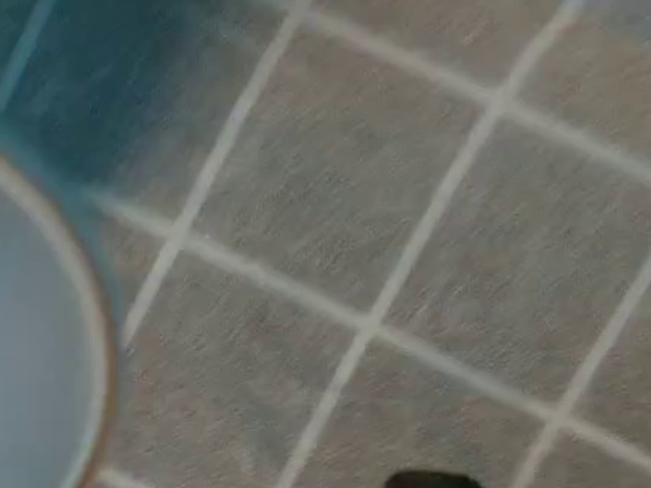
The surface at (484, 249) lies at a distance from the surface at (281, 283) of about 1.4 in.
The surface at (464, 95) lies at a distance from the surface at (284, 469) of about 3.0 in.
The surface at (136, 222) lies at a distance from the surface at (134, 368) of about 1.1 in.
The depth of the surface at (281, 283) is 9.8 in.
The z-distance from the camera to the surface at (284, 469) is 10.1 in.
